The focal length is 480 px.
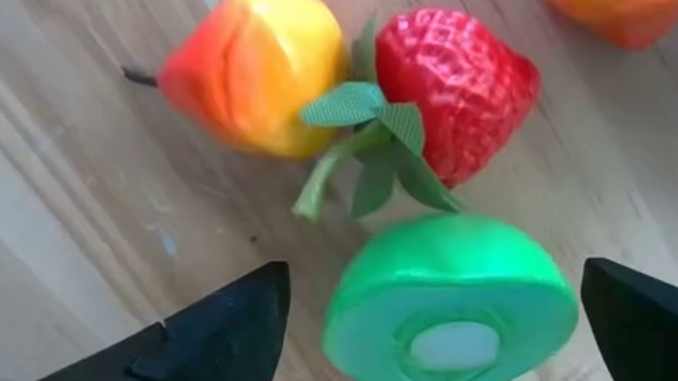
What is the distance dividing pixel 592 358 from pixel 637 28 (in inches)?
3.35

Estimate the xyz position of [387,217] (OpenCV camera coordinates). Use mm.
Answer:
(12, 6, 113)

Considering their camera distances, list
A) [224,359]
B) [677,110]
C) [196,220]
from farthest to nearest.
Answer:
1. [196,220]
2. [677,110]
3. [224,359]

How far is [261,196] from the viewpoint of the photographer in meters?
0.115

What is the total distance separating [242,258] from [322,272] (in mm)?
20

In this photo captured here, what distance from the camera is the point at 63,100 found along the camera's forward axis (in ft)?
0.374

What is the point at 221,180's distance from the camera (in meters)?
0.115

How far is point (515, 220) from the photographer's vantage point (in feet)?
0.359

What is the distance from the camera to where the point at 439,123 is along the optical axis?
2.94 inches

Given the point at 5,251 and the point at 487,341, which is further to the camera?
the point at 5,251

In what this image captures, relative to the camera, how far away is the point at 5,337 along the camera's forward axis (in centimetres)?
13.6

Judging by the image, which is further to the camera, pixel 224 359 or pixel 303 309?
pixel 303 309

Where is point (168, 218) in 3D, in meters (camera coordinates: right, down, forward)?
(-0.040, 0.007, 0.120)

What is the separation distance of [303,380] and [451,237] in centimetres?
7.1

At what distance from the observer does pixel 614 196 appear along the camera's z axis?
0.105 metres

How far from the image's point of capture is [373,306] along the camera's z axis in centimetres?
8.2

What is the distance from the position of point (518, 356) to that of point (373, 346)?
28 millimetres

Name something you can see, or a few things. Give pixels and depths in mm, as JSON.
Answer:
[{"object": "yellow-orange pear", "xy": [249, 68], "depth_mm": 77}, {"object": "strawberry", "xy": [457, 82], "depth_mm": 74}]
